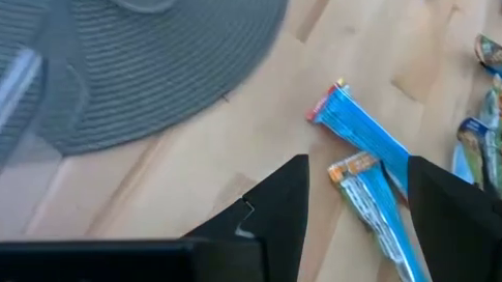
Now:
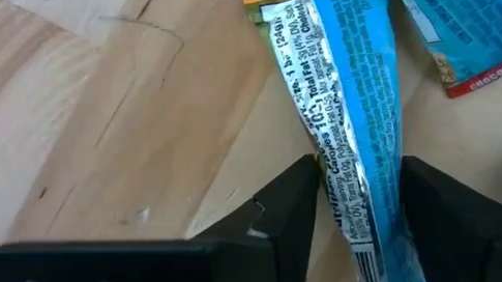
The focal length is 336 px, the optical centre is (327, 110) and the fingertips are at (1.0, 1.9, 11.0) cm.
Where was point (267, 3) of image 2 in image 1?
[342, 181]
